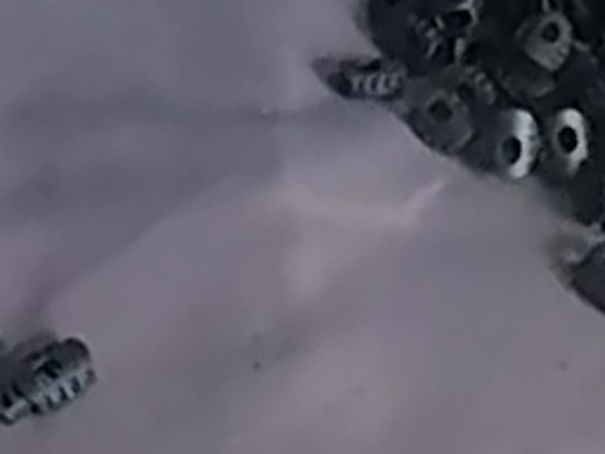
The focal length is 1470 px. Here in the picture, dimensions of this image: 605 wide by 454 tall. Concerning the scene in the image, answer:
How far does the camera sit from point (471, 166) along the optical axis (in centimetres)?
46.5

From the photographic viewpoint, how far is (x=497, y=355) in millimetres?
418

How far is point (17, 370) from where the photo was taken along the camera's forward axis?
38.9 centimetres

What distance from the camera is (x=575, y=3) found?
485mm

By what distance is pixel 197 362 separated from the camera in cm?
39.9

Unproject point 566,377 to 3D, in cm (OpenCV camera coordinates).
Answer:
(7.4, 4.2, 41.8)

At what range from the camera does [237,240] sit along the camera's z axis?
0.425 m

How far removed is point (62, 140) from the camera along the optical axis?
1.441 ft

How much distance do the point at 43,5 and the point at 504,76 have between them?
15.0 cm

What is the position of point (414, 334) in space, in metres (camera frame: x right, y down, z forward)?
(0.031, 0.030, 0.414)

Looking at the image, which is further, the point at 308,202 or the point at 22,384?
the point at 308,202

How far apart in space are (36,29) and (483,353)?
173 millimetres

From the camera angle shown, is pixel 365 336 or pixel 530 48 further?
pixel 530 48

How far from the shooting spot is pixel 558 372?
419 mm

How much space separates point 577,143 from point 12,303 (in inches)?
7.13

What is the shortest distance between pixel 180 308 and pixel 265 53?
11.1cm

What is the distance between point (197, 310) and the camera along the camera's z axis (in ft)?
1.339

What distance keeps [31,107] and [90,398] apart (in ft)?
0.335

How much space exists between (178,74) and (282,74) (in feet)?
0.116

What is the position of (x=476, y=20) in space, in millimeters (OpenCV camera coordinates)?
(57, -68, 485)

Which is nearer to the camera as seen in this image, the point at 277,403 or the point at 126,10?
the point at 277,403
